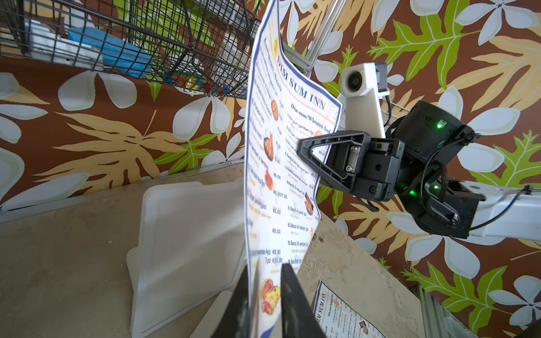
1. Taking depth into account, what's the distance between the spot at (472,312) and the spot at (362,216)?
Approximately 0.386 m
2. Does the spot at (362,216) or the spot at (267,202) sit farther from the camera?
The spot at (362,216)
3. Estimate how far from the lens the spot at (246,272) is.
Approximately 0.084 m
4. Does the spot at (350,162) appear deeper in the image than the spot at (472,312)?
No
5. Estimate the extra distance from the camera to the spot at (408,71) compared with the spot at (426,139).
Approximately 0.331 m
